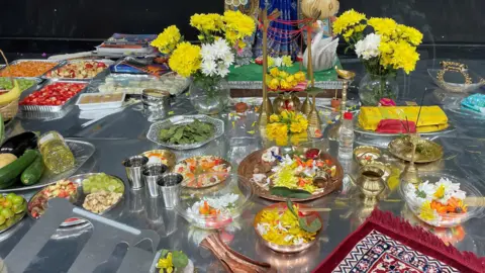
**Measure the green cloth covered platform at (256, 77) for me, longest side. I need it in m. Just the number.**
0.44

**Is the width of the clear glass serving bowl at (214, 193) above 0.5 m?**
no

**The silver metal plate at (184, 121) and the gold decorative item at (265, 71): which is the larger item?**
gold decorative item

**So which is further, the clear glass serving bowl at (214, 193) or the yellow flower bouquet at (207, 56)?**
yellow flower bouquet

